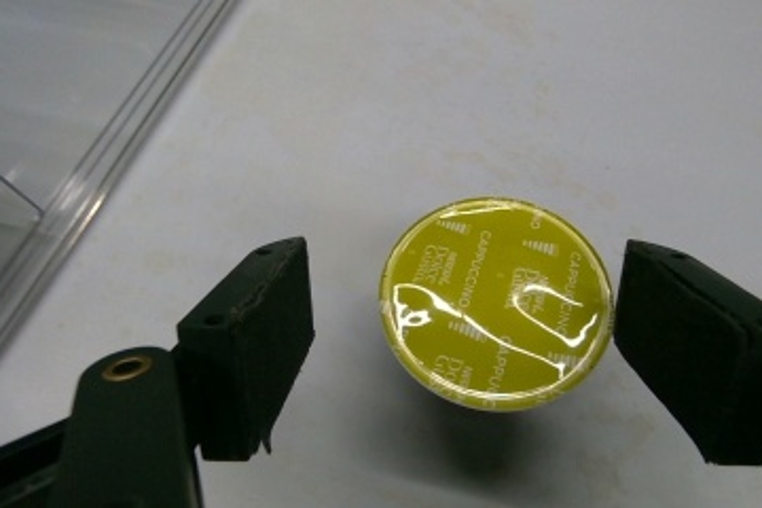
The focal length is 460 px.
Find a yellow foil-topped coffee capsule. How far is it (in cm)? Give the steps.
Pixel: (496, 303)
Endpoints: (396, 353), (595, 254)
Size in the image = sqrt((595 - 396)^2 + (353 - 254)^2) = 222 px
Real size: about 4.5 cm
Depth = focal length * real size / size in the image = 460 * 4.5 / 222 = 9.3 cm
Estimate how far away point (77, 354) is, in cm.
13.0
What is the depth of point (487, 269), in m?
0.104
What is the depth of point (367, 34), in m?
0.205
